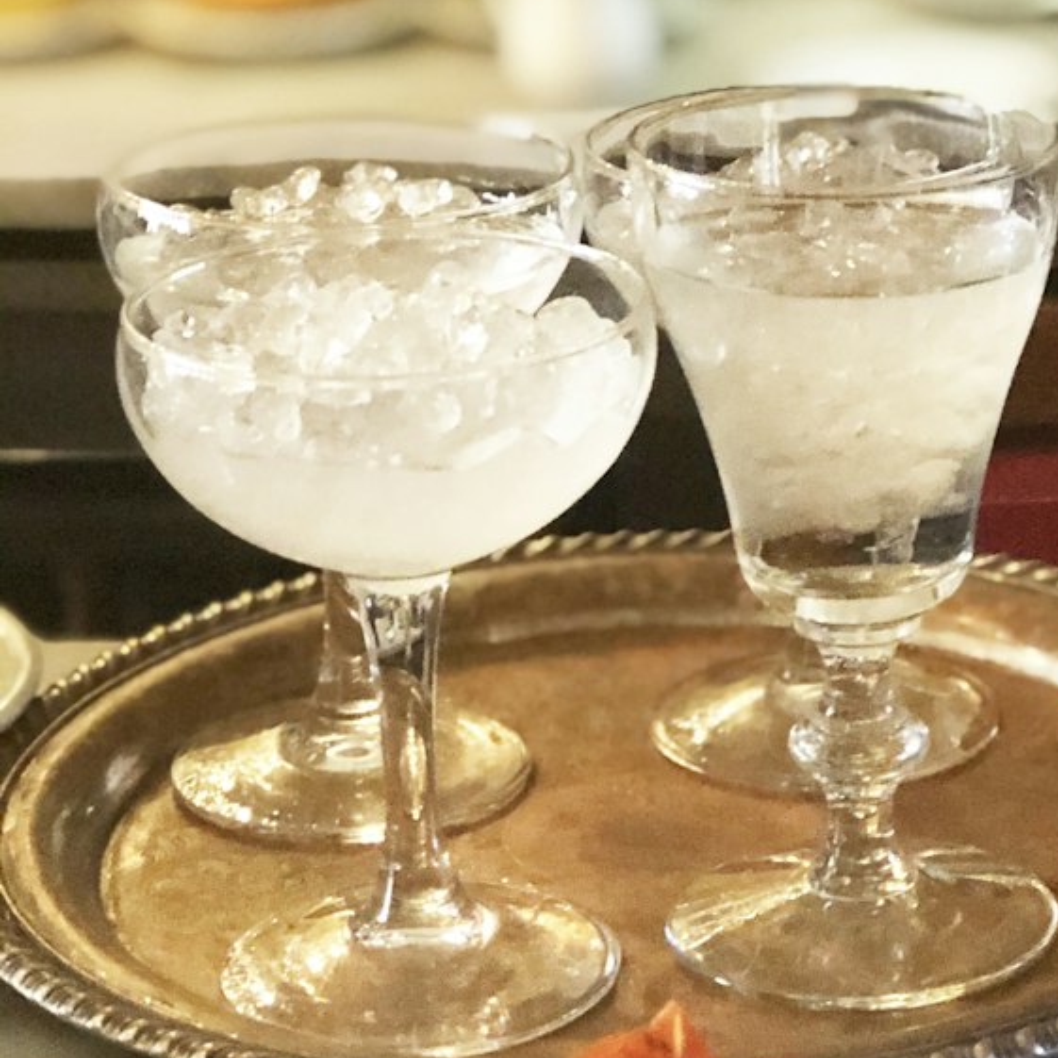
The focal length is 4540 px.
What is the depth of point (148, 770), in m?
0.96
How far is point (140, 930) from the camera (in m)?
0.90
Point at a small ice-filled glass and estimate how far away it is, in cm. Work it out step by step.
Position in the image: (849, 479)
Endpoints: (834, 87), (872, 1008)
Apparent span = √((872 - 834)² + (1008 - 87)²) = 922 px
Physical span ≈ 18.4 cm
Depth = focal length · physical span / apparent span = 4540 · 18.4 / 922 = 90.6 cm
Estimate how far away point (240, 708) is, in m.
0.99
